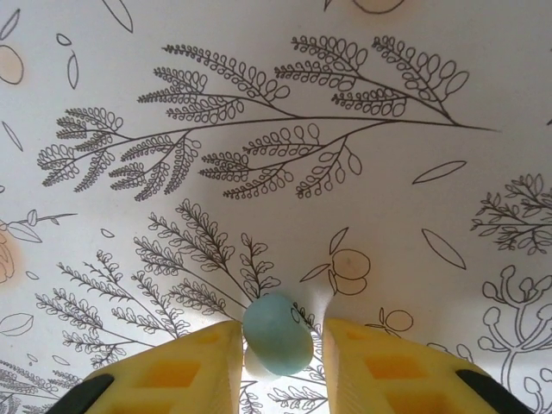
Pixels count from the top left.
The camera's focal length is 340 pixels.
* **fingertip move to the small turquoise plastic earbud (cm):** 0.2 left / 0.5 up / 0.5 back
